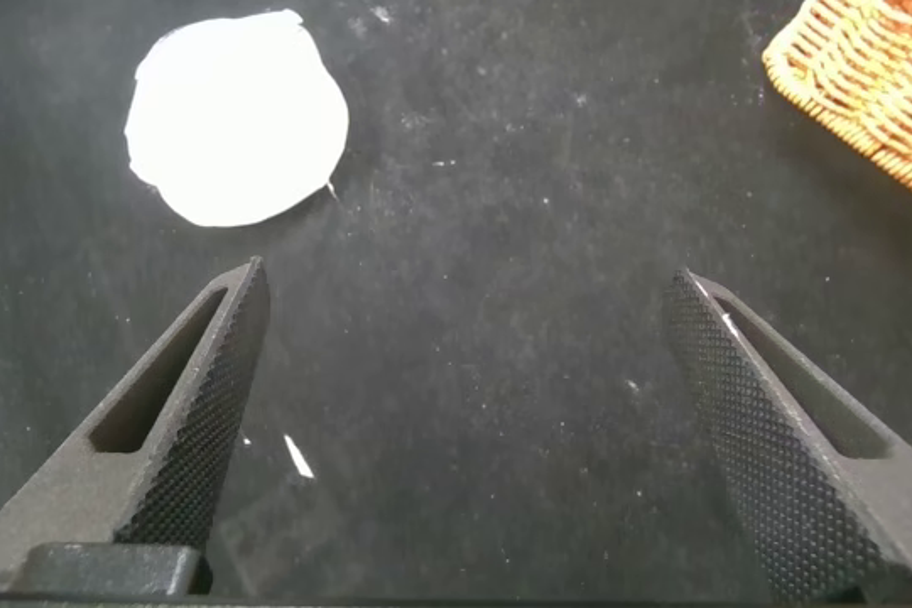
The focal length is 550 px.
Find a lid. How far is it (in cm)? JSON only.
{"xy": [233, 117], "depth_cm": 28.8}
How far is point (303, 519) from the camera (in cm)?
22.0
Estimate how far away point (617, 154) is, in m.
0.252
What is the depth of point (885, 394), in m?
0.201
